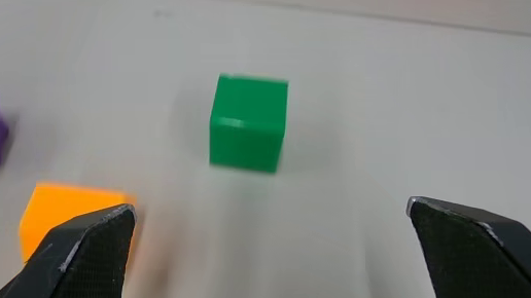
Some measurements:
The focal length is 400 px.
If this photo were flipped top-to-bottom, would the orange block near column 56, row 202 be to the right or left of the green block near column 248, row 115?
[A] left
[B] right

[A] left

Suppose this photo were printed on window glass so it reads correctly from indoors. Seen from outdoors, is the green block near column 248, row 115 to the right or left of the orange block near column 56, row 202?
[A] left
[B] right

[A] left

